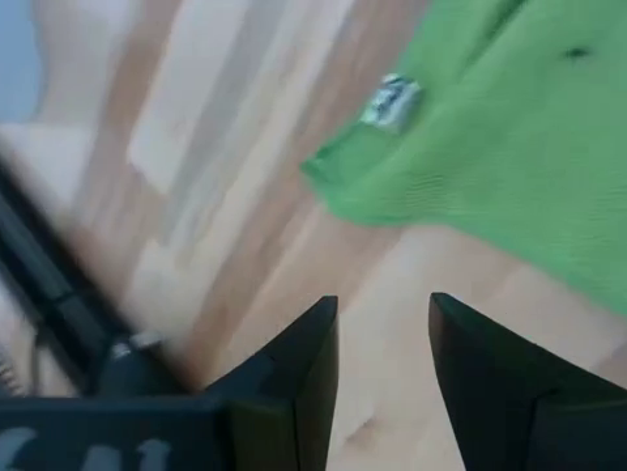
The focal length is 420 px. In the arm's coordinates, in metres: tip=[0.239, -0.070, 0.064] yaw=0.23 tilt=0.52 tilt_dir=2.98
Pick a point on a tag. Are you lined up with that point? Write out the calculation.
Tag: pixel (388, 100)
Going straight down, the gripper lands at: (453, 260)
Error right in the image ~ -0.027 m
Error up in the image ~ 0.066 m
Image right, in the arm's axes = (cos(yaw), sin(yaw)) = (cos(0.23), sin(0.23)) = (0.974, 0.228)
Image up, in the arm's axes = (-sin(yaw), cos(yaw)) = (-0.228, 0.974)
Move = error right * image right + error up * image up = -0.027 * (0.974, 0.228) + 0.066 * (-0.228, 0.974) = (-0.041, 0.058) m
New position = tip + move = (0.239, -0.070) + (-0.041, 0.058) = (0.198, -0.012) m
Distance to move = sqrt((-0.041)**2 + 0.058**2) = 0.071 m
Lined up (within 0.02 m)? 0.071 >= 0.02, so no
